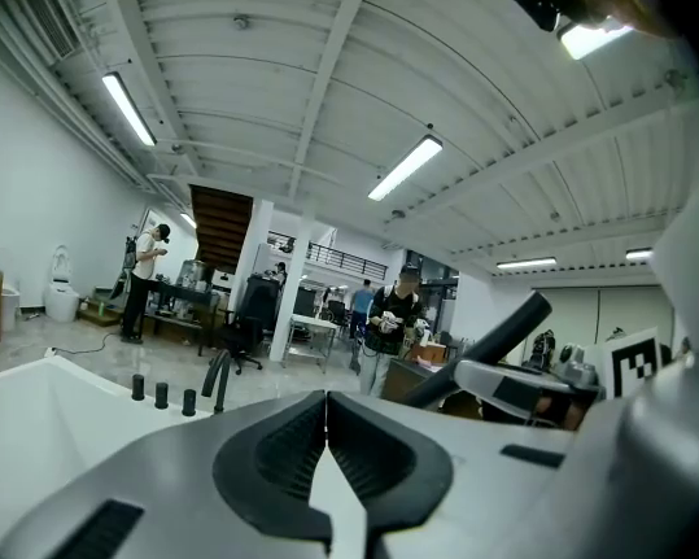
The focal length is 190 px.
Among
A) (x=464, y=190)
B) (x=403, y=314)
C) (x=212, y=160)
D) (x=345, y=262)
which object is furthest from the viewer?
(x=345, y=262)

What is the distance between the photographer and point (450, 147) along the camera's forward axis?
1.842 meters

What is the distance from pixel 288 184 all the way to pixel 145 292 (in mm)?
2787

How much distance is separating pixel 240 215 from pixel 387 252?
4311 millimetres

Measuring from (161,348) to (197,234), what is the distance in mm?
2979

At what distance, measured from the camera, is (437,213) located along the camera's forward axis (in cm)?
319.3

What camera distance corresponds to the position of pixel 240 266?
10.148 feet

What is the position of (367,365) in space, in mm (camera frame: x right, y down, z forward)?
(186, 816, 1776)

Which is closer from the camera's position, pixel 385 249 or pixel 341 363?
pixel 341 363

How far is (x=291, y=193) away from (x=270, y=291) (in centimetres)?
164.9

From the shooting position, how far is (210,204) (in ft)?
10.998

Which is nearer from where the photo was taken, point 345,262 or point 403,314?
point 403,314

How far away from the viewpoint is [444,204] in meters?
2.579

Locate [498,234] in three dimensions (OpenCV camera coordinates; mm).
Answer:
(2729, -858, 3195)

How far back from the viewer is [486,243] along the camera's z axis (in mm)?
3650

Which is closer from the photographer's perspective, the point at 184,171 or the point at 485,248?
the point at 184,171

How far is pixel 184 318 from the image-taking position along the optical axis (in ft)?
7.980

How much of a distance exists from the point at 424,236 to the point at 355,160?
7.991 ft

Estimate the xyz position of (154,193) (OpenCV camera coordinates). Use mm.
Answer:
(-4146, -2007, 2929)

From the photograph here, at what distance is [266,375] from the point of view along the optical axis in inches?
87.84

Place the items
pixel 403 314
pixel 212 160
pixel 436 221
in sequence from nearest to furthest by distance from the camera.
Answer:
pixel 403 314 < pixel 212 160 < pixel 436 221

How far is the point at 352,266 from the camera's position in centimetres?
579.0

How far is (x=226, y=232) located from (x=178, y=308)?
6.846ft
